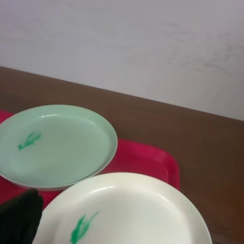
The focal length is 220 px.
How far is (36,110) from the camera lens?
411 mm

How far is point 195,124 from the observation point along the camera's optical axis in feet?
1.766

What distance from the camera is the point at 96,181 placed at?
11.66 inches

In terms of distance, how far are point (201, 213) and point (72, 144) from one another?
0.763ft

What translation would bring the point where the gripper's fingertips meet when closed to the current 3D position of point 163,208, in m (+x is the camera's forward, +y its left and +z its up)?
(0.186, -0.044, -0.077)

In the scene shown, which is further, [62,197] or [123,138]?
[123,138]

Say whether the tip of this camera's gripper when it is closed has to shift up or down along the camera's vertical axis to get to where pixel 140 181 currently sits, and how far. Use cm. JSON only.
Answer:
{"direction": "down", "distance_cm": 4.7}

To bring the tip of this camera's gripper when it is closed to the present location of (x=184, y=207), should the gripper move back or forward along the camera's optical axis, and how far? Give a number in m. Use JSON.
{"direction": "forward", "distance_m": 0.173}

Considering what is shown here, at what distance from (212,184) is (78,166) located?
0.733ft

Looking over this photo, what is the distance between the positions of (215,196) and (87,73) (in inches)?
17.95

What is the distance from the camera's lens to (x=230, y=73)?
55.2 centimetres

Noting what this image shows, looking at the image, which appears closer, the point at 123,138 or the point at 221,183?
the point at 221,183

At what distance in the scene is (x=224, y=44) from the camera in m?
0.522

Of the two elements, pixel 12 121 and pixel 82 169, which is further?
pixel 12 121

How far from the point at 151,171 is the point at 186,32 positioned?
36.3cm

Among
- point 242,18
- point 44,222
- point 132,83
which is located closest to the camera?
point 44,222

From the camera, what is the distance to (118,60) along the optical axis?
593 millimetres

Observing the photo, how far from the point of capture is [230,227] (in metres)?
0.288

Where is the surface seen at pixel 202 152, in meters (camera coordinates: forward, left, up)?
(0.435, -0.166, -0.063)

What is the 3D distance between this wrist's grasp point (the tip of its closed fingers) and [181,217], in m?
0.200

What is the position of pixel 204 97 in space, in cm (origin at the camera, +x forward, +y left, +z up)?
(59.6, -23.4, 6.9)

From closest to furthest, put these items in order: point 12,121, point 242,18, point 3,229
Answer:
point 3,229, point 12,121, point 242,18

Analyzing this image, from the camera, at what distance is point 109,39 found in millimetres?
571

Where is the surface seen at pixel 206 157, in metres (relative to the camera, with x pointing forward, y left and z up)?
(0.423, -0.169, -0.071)

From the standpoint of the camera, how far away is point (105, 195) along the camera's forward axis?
293mm

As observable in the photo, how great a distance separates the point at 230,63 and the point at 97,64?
0.352 metres

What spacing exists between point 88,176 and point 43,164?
7.2 cm
